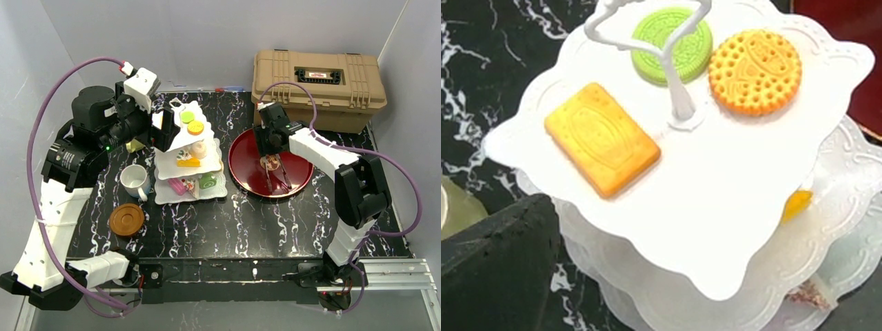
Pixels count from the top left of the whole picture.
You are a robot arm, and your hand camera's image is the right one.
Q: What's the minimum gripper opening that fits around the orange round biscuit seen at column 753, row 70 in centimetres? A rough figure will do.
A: 5 cm
